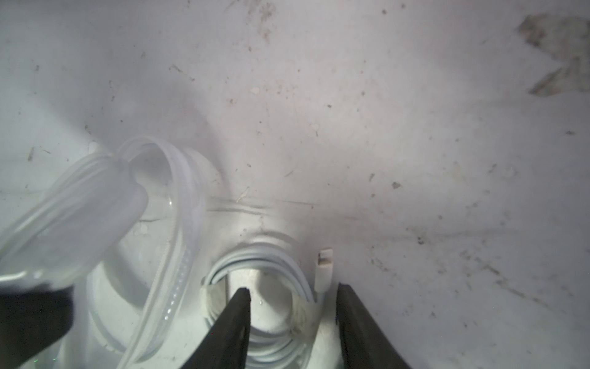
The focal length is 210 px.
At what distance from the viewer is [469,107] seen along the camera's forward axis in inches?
3.30

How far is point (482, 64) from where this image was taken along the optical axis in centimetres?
8.2

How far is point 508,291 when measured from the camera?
0.276 feet

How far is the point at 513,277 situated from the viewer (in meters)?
0.083

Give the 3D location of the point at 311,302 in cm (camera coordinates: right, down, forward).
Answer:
(0.9, 5.4, 9.8)

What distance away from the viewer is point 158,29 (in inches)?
4.37

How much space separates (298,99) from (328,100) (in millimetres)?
14

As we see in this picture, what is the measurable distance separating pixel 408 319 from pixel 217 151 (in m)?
0.116

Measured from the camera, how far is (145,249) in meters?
0.118

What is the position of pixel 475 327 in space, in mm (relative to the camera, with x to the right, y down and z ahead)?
(78, 58, 87)

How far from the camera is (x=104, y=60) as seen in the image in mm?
119

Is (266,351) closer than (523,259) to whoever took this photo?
No

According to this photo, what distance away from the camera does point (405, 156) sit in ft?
0.293

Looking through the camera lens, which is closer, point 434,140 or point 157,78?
point 434,140

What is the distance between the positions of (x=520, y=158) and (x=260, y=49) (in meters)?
0.118

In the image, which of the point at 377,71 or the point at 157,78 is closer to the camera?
the point at 377,71

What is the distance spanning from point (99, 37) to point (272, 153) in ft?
0.399
